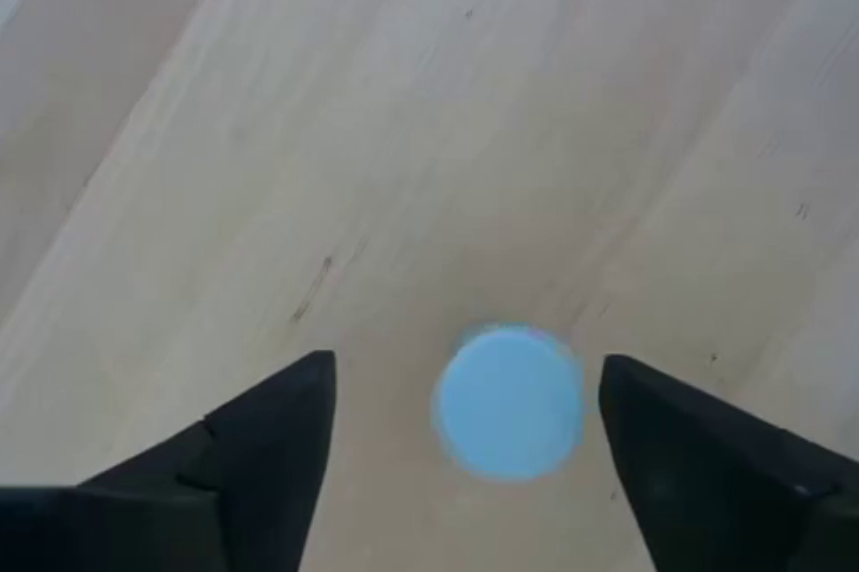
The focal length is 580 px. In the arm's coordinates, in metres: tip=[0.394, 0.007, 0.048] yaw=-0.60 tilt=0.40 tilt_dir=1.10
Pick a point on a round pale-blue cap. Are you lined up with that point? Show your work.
Round pale-blue cap: at (512, 405)
Spot straight below the gripper: (472, 384)
Error right in the image ≈ 0.007 m
Error up in the image ≈ -0.003 m
Image right, in the arm's axes = (cos(yaw), sin(yaw)) = (cos(-0.60), sin(-0.60)) = (0.825, -0.565)
Image up, in the arm's axes = (-sin(yaw), cos(yaw)) = (0.565, 0.825)
Move = error right × image right + error up × image up = 0.007 × (0.825, -0.565) + (-0.003) × (0.565, 0.825) = (0.004, -0.006) m
Target = tip + move = (0.394, 0.007) + (0.004, -0.006) = (0.398, 0.001) m
Length of the move = √(0.004² + (-0.006)²) = 0.007 m
Lined up (within 0.02 m)? 0.007 < 0.02, so yes
